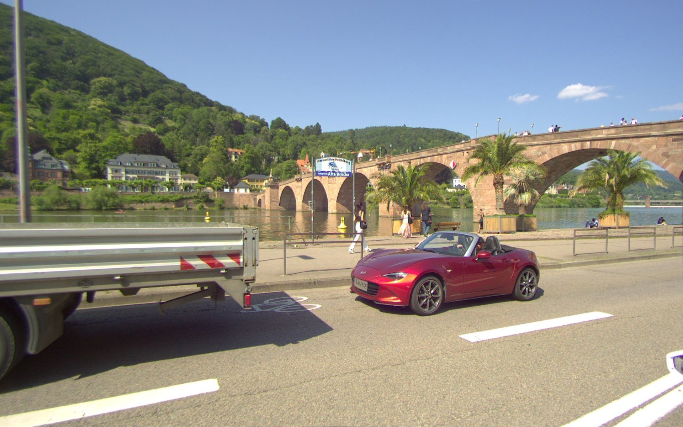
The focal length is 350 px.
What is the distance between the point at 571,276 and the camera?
28.1 feet

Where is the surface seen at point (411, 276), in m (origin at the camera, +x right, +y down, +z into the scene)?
(1.01, 0.87, 5.23)

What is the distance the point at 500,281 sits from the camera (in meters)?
6.12

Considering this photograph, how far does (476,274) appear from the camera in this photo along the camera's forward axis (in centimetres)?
585

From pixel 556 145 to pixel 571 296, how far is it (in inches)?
1767

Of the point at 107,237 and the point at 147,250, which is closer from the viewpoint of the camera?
the point at 147,250

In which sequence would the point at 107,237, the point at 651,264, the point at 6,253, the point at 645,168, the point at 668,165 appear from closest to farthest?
the point at 6,253 < the point at 107,237 < the point at 651,264 < the point at 645,168 < the point at 668,165

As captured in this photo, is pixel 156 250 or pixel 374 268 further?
pixel 374 268

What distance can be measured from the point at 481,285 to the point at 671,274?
679 cm

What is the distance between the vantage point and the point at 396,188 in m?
21.2

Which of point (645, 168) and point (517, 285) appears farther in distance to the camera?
point (645, 168)

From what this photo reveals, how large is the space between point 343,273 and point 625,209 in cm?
2575

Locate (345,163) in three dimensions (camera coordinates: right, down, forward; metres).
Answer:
(0.07, -1.97, 13.67)

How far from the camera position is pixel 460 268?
566 centimetres

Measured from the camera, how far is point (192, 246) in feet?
11.2

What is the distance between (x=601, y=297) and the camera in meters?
6.57

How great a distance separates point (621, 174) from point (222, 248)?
2835cm

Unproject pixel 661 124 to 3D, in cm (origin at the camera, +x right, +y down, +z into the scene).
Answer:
(3162, -883, 3489)

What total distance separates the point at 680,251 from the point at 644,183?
560 inches

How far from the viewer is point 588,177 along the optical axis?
24901 millimetres

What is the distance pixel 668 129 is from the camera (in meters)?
34.3

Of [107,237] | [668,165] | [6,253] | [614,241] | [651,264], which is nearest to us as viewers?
[6,253]

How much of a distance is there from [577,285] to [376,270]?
492cm
